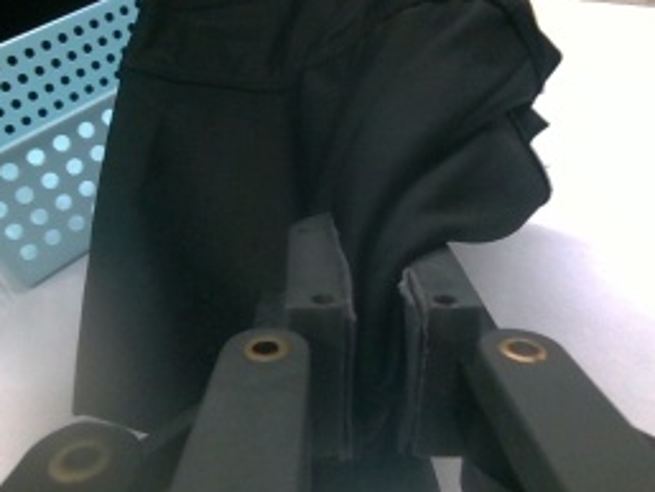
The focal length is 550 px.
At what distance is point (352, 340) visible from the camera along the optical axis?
3.25 inches

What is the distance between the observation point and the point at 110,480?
53 millimetres

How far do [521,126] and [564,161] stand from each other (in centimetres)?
21.3

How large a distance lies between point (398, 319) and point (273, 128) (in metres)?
0.090

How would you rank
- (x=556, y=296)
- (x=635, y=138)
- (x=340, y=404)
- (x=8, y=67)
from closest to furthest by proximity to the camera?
1. (x=340, y=404)
2. (x=556, y=296)
3. (x=635, y=138)
4. (x=8, y=67)

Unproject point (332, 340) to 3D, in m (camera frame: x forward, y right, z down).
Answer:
(0.081, 0.001, 0.014)

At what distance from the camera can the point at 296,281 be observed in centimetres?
8.7

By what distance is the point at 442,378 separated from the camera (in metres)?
0.082

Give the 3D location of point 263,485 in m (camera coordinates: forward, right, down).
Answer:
(0.051, -0.006, 0.022)

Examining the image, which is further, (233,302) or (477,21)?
(233,302)

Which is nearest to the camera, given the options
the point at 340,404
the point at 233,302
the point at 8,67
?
the point at 340,404

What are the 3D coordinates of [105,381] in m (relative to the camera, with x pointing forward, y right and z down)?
(0.171, -0.069, 0.042)

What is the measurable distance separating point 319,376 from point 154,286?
0.102m

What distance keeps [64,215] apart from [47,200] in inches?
0.58

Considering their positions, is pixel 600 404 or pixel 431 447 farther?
pixel 431 447

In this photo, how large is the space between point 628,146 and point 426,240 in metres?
0.262

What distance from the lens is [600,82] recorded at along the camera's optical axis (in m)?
0.359

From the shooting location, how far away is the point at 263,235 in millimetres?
163

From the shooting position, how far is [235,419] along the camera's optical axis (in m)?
0.060

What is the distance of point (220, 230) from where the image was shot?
0.542 ft

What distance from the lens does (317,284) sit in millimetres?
86

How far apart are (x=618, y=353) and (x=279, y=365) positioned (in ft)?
0.634
